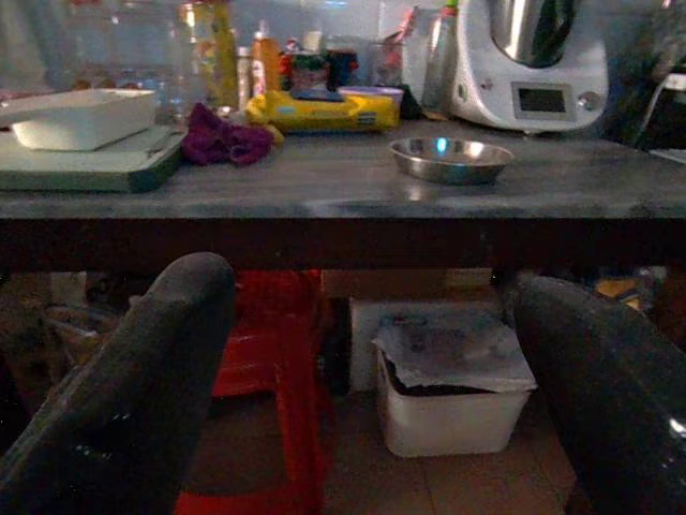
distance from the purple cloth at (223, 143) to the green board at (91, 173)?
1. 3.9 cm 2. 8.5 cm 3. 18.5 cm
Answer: 3. 18.5 cm
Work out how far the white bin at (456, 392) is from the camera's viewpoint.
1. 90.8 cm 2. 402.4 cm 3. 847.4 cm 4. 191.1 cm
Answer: 1. 90.8 cm
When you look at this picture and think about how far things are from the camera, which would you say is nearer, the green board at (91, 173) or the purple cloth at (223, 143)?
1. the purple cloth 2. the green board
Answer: 2. the green board
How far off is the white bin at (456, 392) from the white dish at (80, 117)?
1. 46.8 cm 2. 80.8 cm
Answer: 2. 80.8 cm
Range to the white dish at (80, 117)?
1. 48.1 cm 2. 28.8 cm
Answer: 1. 48.1 cm
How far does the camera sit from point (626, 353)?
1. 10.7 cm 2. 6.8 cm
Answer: 2. 6.8 cm
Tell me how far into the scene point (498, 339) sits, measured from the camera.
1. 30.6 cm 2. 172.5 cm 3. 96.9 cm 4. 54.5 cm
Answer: 3. 96.9 cm
